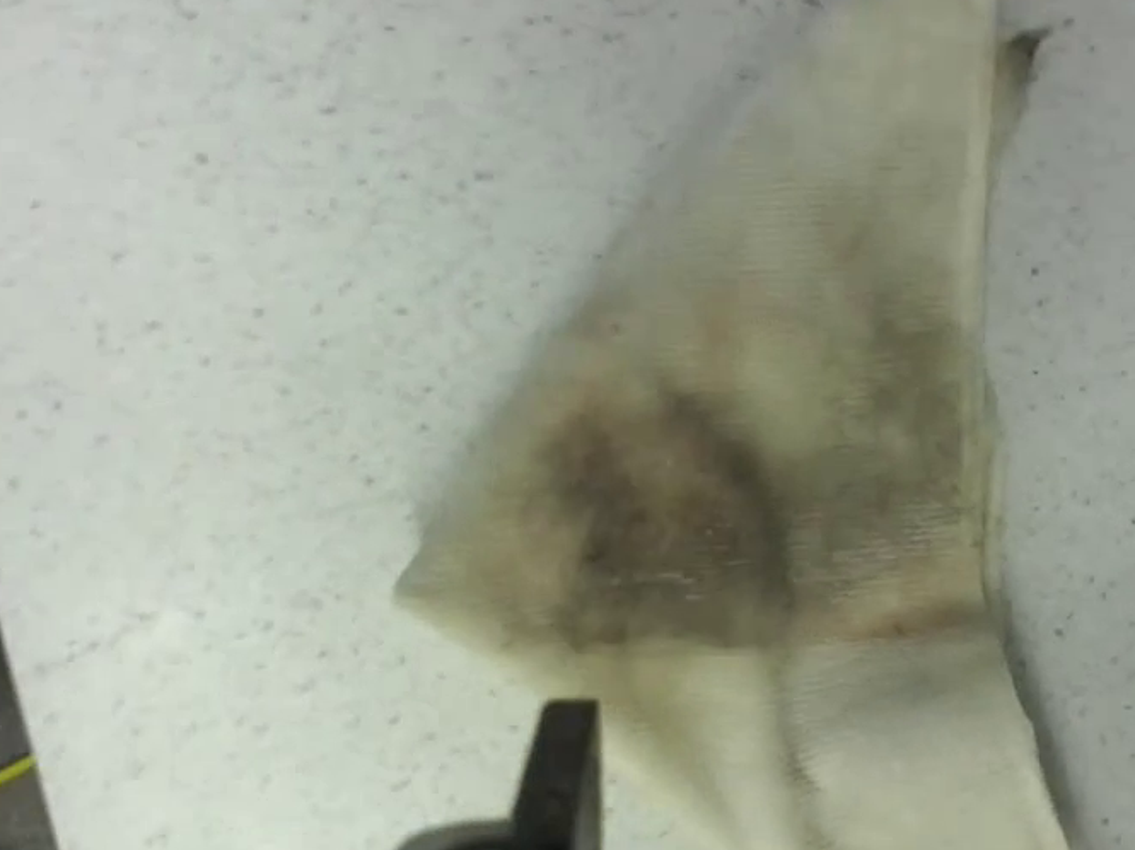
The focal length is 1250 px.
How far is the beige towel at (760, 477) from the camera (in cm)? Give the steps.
Real size ≈ 13.9 cm
Endpoints: (442, 503), (991, 459)
Apparent size = √((991 - 442)² + (503 - 459)²) = 551 px
Distance = focal length · real size / apparent size = 1250 · 13.9 / 551 = 31.5 cm
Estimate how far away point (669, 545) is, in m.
0.312
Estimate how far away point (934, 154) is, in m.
0.311
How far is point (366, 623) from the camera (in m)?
0.304
